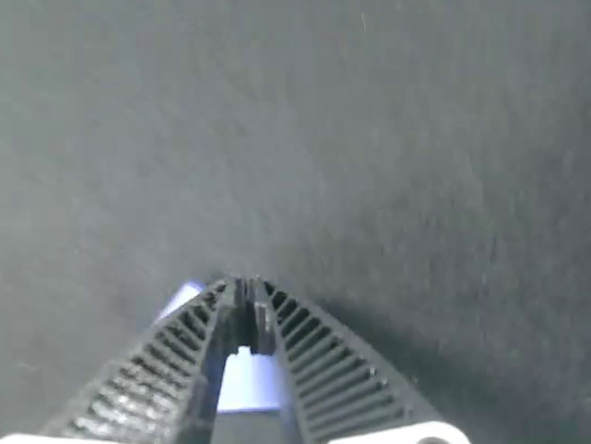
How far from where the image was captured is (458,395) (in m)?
0.133

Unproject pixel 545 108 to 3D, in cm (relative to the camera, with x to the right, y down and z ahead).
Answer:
(6.7, -3.0, 13.8)

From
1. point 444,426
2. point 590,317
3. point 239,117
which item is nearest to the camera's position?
point 444,426

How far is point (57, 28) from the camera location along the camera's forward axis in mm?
177

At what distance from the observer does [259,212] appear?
152mm

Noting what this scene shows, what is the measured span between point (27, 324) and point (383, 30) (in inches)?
5.93

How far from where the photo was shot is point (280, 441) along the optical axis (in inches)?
5.50

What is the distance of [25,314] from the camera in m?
0.169

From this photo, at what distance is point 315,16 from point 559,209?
8.9 centimetres

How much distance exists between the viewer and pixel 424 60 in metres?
0.146

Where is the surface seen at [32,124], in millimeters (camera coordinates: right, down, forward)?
(-95, -35, 178)

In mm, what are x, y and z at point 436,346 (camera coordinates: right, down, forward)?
(37, 33, 136)

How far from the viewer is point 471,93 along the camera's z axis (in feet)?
0.468

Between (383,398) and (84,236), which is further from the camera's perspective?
(84,236)

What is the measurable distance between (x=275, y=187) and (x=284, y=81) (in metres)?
0.033

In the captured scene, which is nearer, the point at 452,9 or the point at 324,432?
the point at 324,432

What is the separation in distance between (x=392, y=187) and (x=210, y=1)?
0.283 feet

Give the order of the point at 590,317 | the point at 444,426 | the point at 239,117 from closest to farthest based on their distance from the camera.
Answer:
the point at 444,426
the point at 590,317
the point at 239,117

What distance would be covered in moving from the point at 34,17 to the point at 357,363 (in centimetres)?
17.1

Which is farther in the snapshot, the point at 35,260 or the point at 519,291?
the point at 35,260

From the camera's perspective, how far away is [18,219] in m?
0.176

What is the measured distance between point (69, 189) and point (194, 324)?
9.0 cm

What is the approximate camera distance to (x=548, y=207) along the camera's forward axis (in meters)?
0.135
